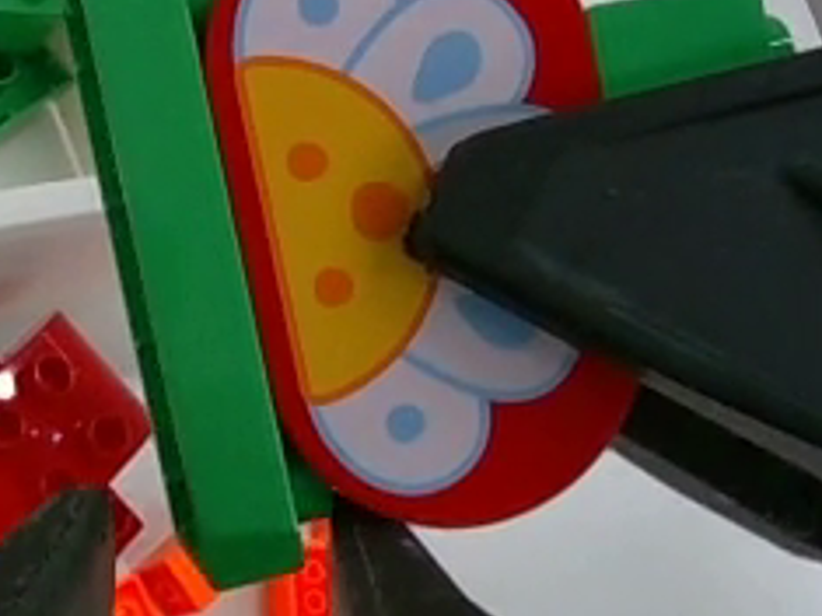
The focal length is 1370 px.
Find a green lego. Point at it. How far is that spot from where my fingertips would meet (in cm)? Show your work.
Where the fingertips would meet: pixel (236, 518), depth ≈ 14.9 cm
Green lego: pixel (162, 183), depth ≈ 12.9 cm
Ahead = object depth - fingertip depth = 12.9 - 14.9 = -2.0 cm
Right of the fingertips ≈ -0.6 cm
Down from the fingertips ≈ -3.4 cm
Straight-line distance = sqrt(ahead^2 + right^2 + down^2) = sqrt((-2.0)^2 + (-0.6)^2 + (-3.4)^2) = 4.0 cm
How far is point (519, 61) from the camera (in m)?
0.135
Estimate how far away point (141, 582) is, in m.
0.326
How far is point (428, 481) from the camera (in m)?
0.135
